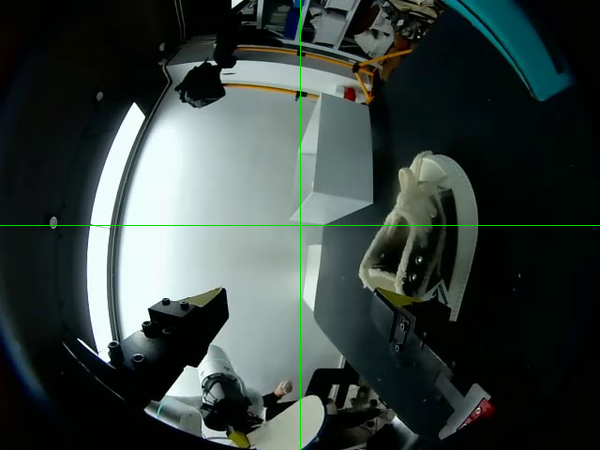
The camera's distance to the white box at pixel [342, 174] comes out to 0.4 meters.
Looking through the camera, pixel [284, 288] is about 1.6 meters away.
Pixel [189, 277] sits 1.5 meters from the camera.
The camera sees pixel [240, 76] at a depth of 1.7 meters.
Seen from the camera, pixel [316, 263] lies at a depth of 1.3 meters.
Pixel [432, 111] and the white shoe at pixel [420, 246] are 0.2 meters apart.
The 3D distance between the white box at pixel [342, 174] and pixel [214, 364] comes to 0.6 meters.
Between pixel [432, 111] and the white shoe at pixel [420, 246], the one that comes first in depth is the white shoe at pixel [420, 246].
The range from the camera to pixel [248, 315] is 1.5 meters.
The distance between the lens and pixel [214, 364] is 0.4 meters.
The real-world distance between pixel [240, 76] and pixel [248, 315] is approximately 2.4 meters.
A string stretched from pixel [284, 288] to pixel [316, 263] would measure 0.4 meters.
